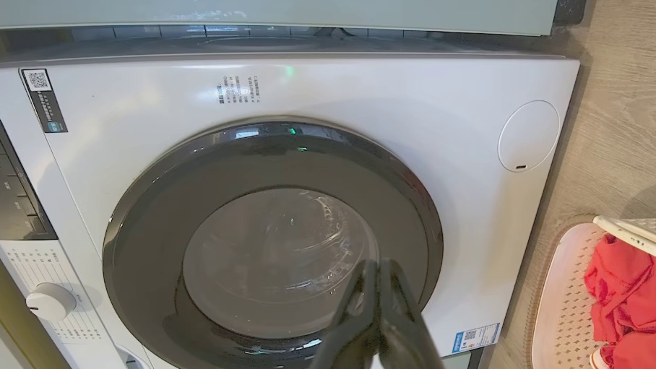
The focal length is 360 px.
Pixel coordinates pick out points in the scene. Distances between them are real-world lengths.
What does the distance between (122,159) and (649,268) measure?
0.631 metres

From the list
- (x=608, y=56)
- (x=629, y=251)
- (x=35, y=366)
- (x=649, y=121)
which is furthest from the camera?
(x=35, y=366)

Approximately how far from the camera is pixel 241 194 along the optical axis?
47.5 cm

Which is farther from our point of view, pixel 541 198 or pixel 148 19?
pixel 541 198

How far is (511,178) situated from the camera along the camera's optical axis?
1.817ft

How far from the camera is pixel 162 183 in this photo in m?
0.443

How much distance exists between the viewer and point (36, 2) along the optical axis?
15.82 inches

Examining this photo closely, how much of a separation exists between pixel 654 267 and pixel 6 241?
0.793 m

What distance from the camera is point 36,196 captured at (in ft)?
1.540

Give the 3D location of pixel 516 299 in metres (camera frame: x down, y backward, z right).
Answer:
(0.246, -0.704, 0.404)

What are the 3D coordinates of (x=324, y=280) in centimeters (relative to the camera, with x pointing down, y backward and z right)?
(16.6, -61.1, -0.7)

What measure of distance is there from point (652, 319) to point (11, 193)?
77.5 cm

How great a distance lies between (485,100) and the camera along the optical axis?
19.43 inches

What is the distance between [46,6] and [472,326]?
0.819m

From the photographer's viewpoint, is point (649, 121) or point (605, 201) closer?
point (649, 121)

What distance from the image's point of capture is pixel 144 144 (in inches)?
18.01

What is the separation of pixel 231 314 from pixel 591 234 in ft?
1.769

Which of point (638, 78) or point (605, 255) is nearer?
point (605, 255)

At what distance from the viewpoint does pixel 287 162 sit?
0.453m

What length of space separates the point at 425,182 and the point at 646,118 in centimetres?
30.6

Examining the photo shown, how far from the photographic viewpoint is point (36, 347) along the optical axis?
0.551 m

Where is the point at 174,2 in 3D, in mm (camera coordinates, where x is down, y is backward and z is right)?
(-197, -419, -165)

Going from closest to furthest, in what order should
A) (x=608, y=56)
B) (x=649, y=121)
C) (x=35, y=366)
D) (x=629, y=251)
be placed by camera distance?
(x=629, y=251) < (x=649, y=121) < (x=608, y=56) < (x=35, y=366)
